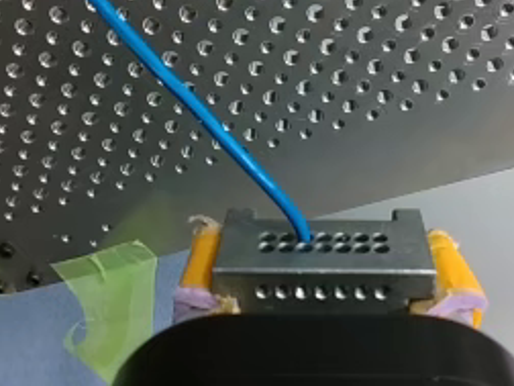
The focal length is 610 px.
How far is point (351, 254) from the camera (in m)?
0.118
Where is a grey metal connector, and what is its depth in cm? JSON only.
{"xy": [321, 272], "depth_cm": 11.4}
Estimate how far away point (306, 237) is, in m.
0.121
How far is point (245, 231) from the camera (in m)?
0.123
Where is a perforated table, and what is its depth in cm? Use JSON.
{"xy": [496, 19], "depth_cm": 31.0}
